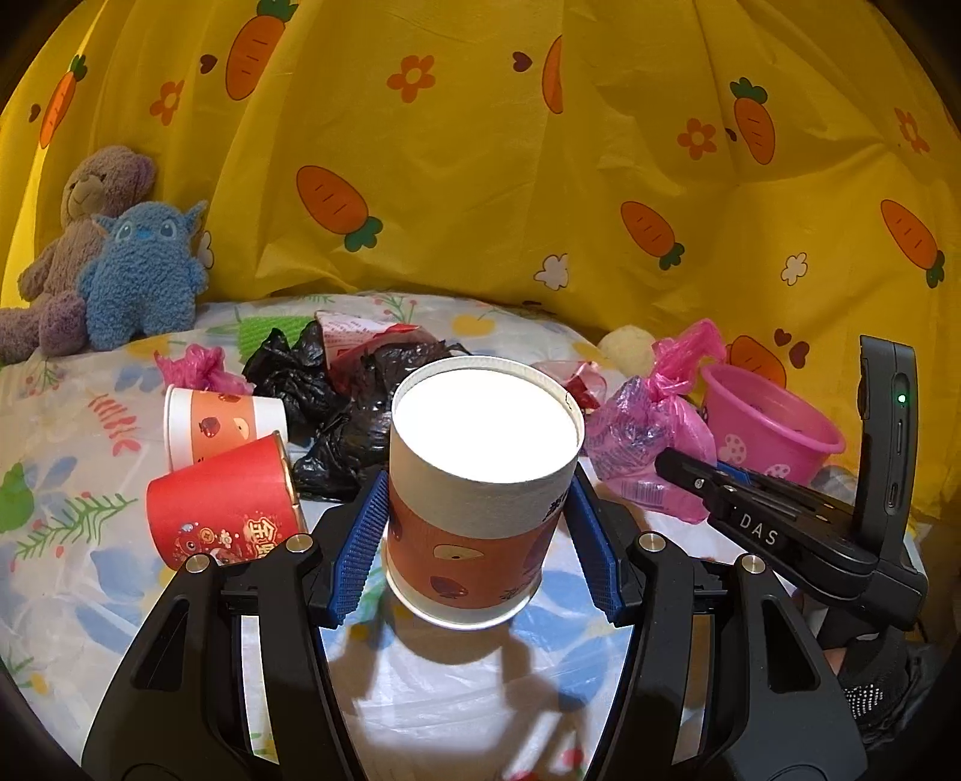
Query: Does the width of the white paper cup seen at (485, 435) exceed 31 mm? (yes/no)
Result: yes
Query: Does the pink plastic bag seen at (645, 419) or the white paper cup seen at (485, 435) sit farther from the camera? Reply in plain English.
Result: The farther one is the pink plastic bag.
